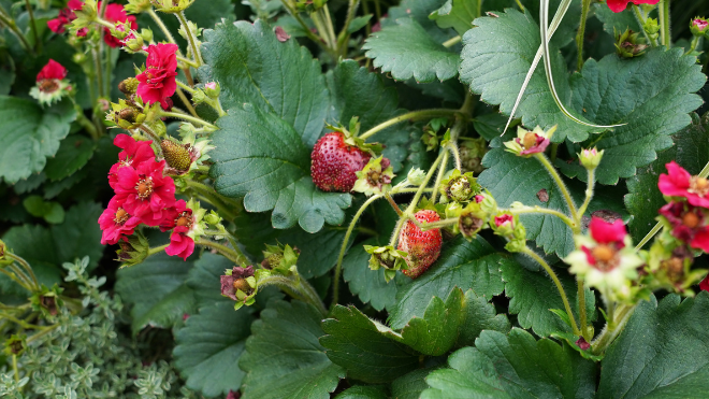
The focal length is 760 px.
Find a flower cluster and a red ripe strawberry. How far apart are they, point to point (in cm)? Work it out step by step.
Flower cluster: at (145, 198), depth ≈ 27.8 cm
Red ripe strawberry: at (420, 243), depth ≈ 29.9 cm
Gap in the image plane ≈ 10.2 cm
Depth gap = 29.9 - 27.8 = 2.1 cm
Straight-line distance = √(gap in the image plane² + depth gap²) = √(10.2² + 2.1²) = 10.4 cm
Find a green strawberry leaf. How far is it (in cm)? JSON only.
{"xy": [686, 355], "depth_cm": 27.1}
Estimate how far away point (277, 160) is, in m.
0.319
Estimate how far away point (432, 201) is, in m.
0.300
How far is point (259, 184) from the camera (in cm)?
30.8
